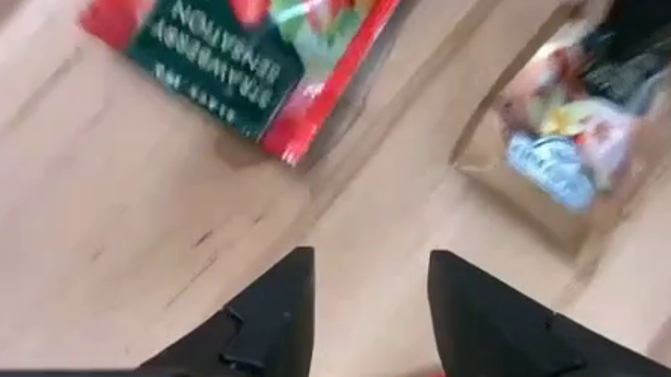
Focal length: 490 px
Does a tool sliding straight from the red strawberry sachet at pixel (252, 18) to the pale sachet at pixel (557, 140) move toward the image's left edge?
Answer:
No.
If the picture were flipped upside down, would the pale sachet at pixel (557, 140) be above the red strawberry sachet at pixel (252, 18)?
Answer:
Yes.
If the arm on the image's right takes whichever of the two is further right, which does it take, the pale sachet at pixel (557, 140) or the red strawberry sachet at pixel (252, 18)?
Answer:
The pale sachet.
